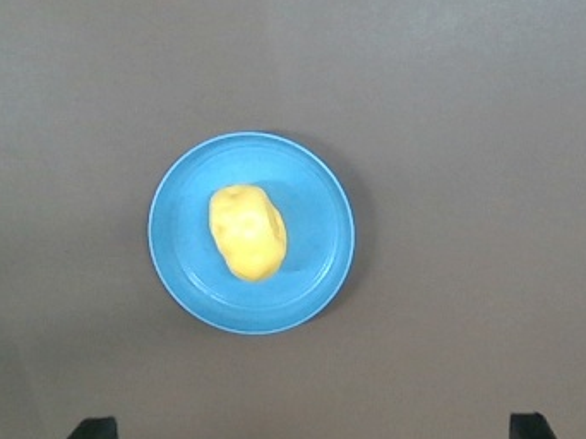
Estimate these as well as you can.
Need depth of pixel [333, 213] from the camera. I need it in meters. 0.631 metres from the camera.
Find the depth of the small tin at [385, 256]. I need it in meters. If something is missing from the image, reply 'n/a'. n/a
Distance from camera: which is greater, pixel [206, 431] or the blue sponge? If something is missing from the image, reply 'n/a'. n/a
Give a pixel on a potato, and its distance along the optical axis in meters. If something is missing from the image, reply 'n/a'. [249, 232], 0.596 metres
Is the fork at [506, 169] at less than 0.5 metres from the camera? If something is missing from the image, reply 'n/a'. n/a
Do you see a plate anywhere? yes
